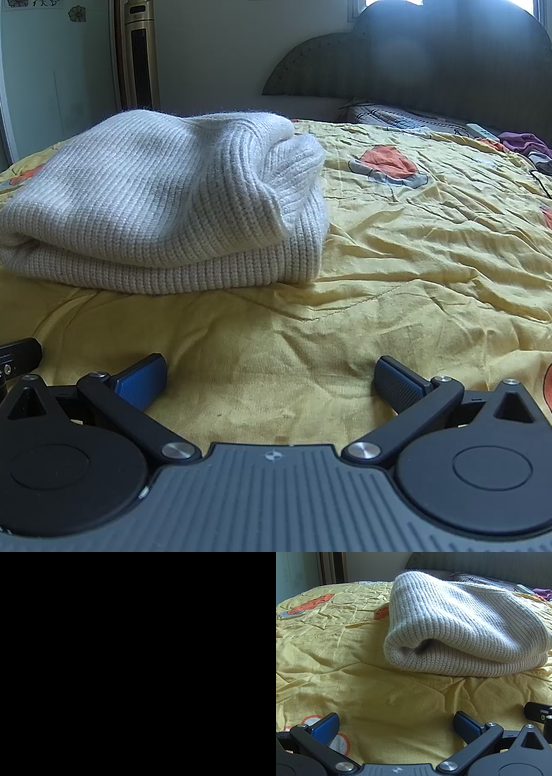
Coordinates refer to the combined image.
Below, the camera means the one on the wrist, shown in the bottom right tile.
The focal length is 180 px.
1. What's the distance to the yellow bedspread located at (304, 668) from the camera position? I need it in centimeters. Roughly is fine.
19 cm
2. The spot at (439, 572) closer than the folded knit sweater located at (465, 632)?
No
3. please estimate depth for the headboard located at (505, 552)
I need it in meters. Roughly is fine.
1.21 m
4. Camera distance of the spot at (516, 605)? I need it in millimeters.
198 mm
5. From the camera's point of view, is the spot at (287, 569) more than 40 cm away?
Yes
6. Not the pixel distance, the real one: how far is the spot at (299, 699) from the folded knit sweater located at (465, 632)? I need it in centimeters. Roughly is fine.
17 cm
